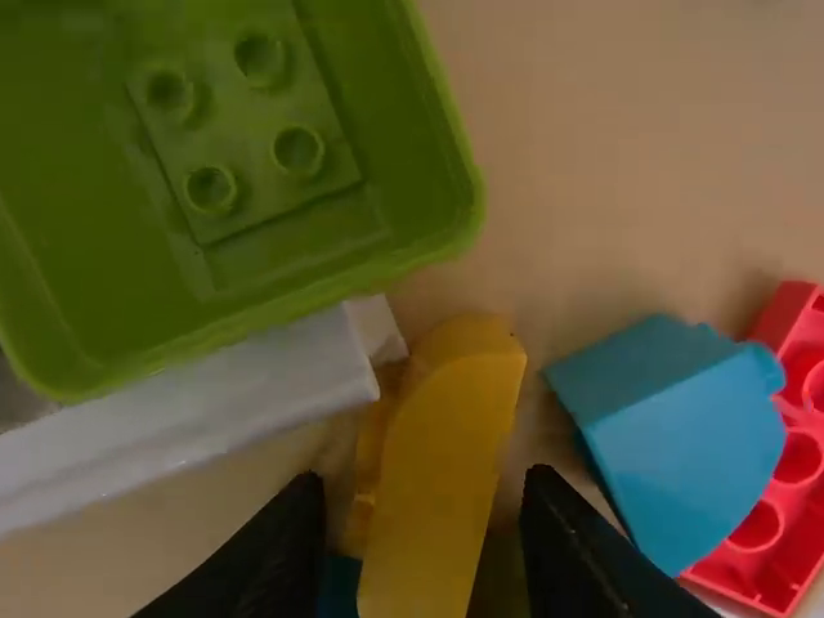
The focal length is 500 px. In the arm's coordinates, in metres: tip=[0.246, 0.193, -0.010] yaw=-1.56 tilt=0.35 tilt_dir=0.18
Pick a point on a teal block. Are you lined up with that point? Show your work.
Teal block: at (676, 431)
Spot straight below the gripper: (425, 496)
Gap right in the picture ≈ 0.040 m
Gap up in the picture ≈ 0.018 m
Picture right, in the arm's axes = (cos(yaw), sin(yaw)) = (cos(-1.56), sin(-1.56)) = (0.011, -1.000)
Picture up, in the arm's axes = (-sin(yaw), cos(yaw)) = (1.000, 0.011)
Move = gap right * picture right + gap up * picture up = 0.040 * (0.011, -1.000) + 0.018 * (1.000, 0.011) = (0.018, -0.040) m
Goal = tip + move = (0.246, 0.193) + (0.018, -0.040) = (0.264, 0.153) m
Distance to move = sqrt(0.018^2 + (-0.040)^2) = 0.044 m
Lined up (within 0.02 m)? 0.044 >= 0.02, so no
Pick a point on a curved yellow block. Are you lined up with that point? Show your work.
Curved yellow block: at (444, 451)
Spot straight below the gripper: (425, 496)
Gap right in the picture ≈ 0.003 m
Gap up in the picture ≈ 0.014 m
Picture right, in the arm's axes = (cos(yaw), sin(yaw)) = (cos(-1.56), sin(-1.56)) = (0.011, -1.000)
Picture up, in the arm's axes = (-sin(yaw), cos(yaw)) = (1.000, 0.011)
Move = gap right * picture right + gap up * picture up = 0.003 * (0.011, -1.000) + 0.014 * (1.000, 0.011) = (0.014, -0.003) m
Goal = tip + move = (0.246, 0.193) + (0.014, -0.003) = (0.260, 0.190) m
Distance to move = sqrt(0.014^2 + (-0.003)^2) = 0.014 m
Lined up (within 0.02 m)? 0.014 < 0.02, so yes
